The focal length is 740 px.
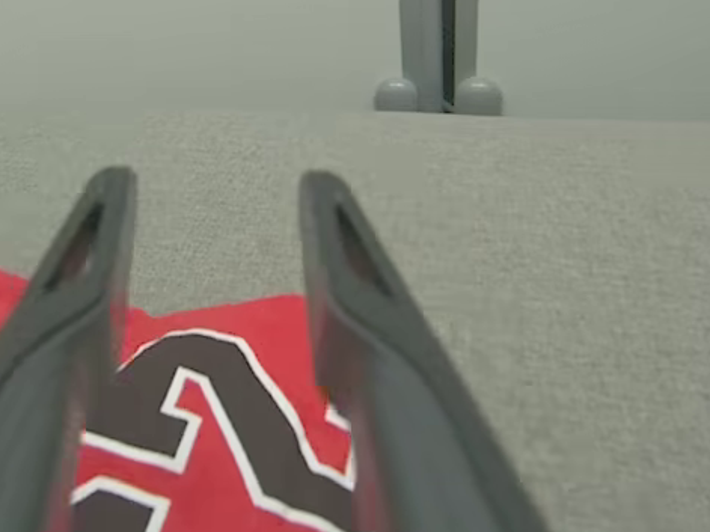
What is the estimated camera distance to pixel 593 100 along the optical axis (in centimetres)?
64.9

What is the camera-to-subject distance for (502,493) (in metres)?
0.07

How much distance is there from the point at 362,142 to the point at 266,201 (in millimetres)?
70

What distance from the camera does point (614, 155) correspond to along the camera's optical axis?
342 millimetres

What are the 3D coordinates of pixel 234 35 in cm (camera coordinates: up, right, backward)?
(21.7, -11.3, -66.3)

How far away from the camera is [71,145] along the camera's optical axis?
14.63 inches

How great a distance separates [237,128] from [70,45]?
0.43 m

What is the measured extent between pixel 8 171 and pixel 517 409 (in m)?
0.27

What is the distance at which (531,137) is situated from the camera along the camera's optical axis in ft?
1.19

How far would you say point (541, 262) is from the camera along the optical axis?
277 mm

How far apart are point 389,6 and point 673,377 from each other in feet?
1.52

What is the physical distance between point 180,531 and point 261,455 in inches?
0.95

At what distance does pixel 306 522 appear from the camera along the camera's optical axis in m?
0.16

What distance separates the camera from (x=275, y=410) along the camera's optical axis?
182mm

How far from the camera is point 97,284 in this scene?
0.284ft

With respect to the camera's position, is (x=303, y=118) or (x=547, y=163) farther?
(x=303, y=118)

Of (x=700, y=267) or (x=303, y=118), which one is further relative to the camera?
(x=303, y=118)

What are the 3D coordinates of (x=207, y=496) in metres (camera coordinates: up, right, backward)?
(-0.049, -0.032, -0.163)

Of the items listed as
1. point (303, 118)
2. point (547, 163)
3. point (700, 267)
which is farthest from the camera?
point (303, 118)

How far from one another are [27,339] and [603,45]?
616 millimetres

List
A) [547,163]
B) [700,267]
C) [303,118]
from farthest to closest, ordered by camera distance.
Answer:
[303,118] → [547,163] → [700,267]

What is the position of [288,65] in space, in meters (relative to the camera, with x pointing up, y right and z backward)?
(0.189, -0.062, -0.676)
